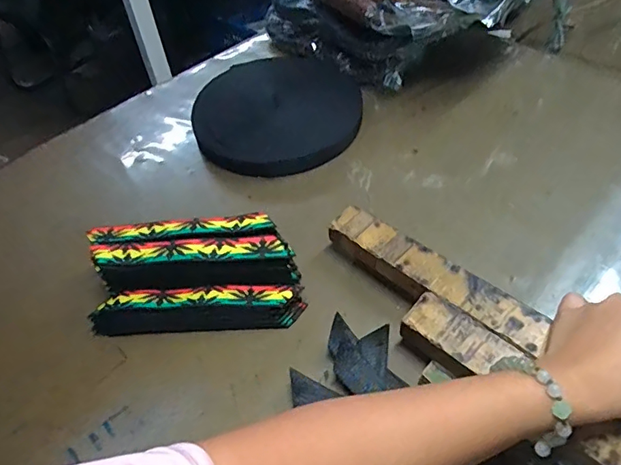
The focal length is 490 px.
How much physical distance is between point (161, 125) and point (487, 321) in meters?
0.490

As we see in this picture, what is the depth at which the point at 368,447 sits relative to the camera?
0.858 feet

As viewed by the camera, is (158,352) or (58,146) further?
(58,146)

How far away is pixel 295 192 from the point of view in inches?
22.10

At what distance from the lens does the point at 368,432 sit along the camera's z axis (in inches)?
10.41

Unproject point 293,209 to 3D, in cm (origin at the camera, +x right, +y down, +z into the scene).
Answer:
(-1.8, -2.6, 54.4)

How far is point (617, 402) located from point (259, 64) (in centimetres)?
60.4

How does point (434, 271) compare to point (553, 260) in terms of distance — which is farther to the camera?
point (553, 260)

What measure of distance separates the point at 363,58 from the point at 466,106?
15.4 cm

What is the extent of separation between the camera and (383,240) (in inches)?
17.46

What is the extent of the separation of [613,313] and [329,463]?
211mm

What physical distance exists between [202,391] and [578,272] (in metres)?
0.351

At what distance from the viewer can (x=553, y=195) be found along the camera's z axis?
0.525 metres

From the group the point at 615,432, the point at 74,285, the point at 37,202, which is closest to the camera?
the point at 615,432

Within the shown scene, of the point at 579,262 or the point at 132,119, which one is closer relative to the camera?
the point at 579,262

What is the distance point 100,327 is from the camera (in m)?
0.446

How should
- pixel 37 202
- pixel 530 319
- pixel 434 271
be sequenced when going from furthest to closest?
pixel 37 202, pixel 434 271, pixel 530 319

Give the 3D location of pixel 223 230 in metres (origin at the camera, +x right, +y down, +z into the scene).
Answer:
(-0.078, -0.002, 0.440)

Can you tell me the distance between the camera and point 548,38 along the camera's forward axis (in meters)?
0.744

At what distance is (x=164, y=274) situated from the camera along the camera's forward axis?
43.5cm

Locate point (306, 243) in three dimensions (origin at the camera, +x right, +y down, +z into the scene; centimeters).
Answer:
(-0.5, 1.2, 50.8)

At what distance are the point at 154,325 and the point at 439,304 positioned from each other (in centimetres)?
24.8

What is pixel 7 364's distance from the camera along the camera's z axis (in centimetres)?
45.5
